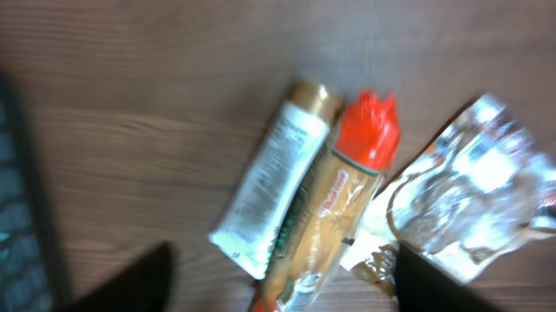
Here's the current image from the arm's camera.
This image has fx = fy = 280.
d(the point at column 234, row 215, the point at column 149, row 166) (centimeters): 11
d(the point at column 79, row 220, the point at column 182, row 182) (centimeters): 14
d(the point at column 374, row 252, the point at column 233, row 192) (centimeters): 17
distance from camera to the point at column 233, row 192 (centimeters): 32
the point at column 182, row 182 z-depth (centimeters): 32
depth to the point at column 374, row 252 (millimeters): 315
